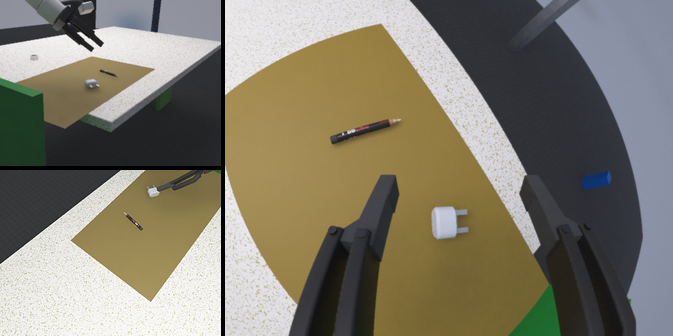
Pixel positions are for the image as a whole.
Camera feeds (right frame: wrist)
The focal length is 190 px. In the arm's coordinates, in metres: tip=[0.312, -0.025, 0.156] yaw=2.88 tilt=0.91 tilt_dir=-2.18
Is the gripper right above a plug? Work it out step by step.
Plug: at (446, 222)
Spot straight below the gripper: (414, 197)
Gap right in the image ≈ 0.032 m
Gap up in the image ≈ -0.029 m
Image right, in the arm's axes = (cos(yaw), sin(yaw)) = (cos(2.88), sin(2.88)) = (-0.966, 0.259)
Image up, in the arm's axes = (-sin(yaw), cos(yaw)) = (-0.259, -0.966)
Move = gap right * image right + gap up * image up = 0.032 * (-0.966, 0.259) + (-0.029) * (-0.259, -0.966) = (-0.023, 0.036) m
New position = tip + move = (0.312, -0.025) + (-0.023, 0.036) = (0.289, 0.011) m
Length of the move = sqrt((-0.023)^2 + 0.036^2) = 0.043 m
Lined up (within 0.02 m)? 0.043 >= 0.02, so no
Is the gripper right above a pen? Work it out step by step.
Pen: at (362, 130)
Spot straight below the gripper: (414, 197)
Gap right in the image ≈ -0.069 m
Gap up in the image ≈ 0.071 m
Image right, in the arm's axes = (cos(yaw), sin(yaw)) = (cos(2.88), sin(2.88)) = (-0.966, 0.259)
Image up, in the arm's axes = (-sin(yaw), cos(yaw)) = (-0.259, -0.966)
Move = gap right * image right + gap up * image up = -0.069 * (-0.966, 0.259) + 0.071 * (-0.259, -0.966) = (0.048, -0.086) m
New position = tip + move = (0.312, -0.025) + (0.048, -0.086) = (0.360, -0.111) m
Length of the move = sqrt(0.048^2 + (-0.086)^2) = 0.098 m
Lined up (within 0.02 m)? 0.098 >= 0.02, so no
